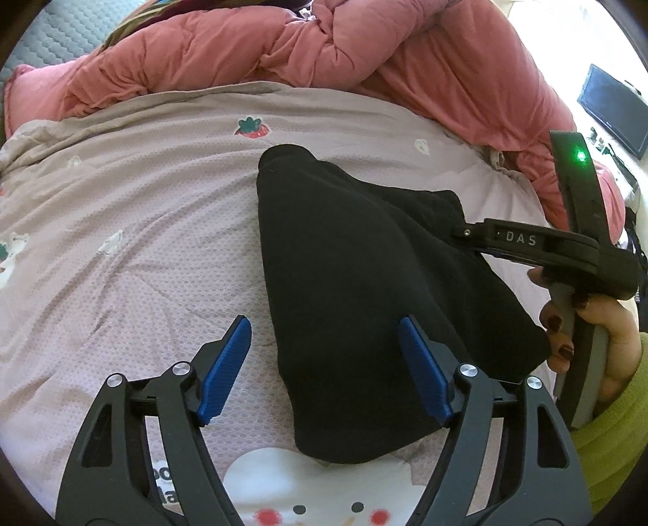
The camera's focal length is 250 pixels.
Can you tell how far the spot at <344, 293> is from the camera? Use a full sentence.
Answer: The range from the camera to the spot at <344, 293> is 0.125 m.
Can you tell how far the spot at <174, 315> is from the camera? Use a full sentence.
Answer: The range from the camera to the spot at <174, 315> is 0.154 m.
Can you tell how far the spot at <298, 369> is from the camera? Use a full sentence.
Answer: The range from the camera to the spot at <298, 369> is 0.114 m.
